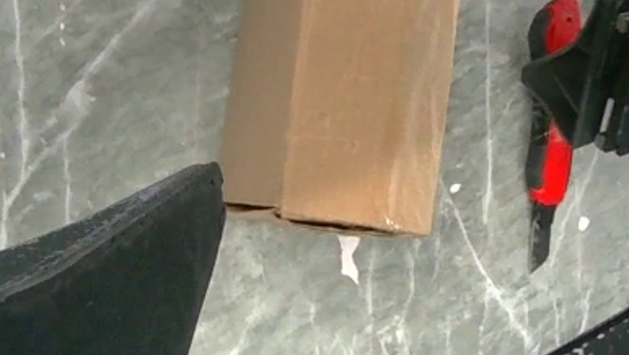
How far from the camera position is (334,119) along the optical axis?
26.0 cm

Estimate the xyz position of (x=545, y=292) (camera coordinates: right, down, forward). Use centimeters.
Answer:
(16.2, 8.1, 48.5)

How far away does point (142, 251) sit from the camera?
120mm

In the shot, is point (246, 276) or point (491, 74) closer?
point (246, 276)

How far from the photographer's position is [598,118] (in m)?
0.382

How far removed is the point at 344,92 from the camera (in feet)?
0.855

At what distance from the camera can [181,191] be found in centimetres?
13.5

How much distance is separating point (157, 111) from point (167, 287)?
0.308 m

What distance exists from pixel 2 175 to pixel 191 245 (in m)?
0.301

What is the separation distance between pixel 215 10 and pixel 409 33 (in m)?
0.199

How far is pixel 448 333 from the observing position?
18.42 inches

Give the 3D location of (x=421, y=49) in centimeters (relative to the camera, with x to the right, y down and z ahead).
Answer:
(4.1, -4.9, 26.7)

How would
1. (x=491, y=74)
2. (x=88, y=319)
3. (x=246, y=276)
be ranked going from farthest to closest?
(x=491, y=74)
(x=246, y=276)
(x=88, y=319)

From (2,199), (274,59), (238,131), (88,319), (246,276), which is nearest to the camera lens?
(88,319)

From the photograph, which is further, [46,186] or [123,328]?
[46,186]

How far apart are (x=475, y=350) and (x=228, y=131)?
0.716 feet

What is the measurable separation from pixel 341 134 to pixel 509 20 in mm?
273

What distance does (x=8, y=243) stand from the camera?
0.409 meters

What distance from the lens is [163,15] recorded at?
428 mm

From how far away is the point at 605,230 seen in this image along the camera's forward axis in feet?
1.636

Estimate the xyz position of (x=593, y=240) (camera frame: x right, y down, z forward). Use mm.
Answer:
(204, 47, 496)

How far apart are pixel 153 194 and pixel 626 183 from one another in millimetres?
456

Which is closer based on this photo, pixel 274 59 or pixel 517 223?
pixel 274 59
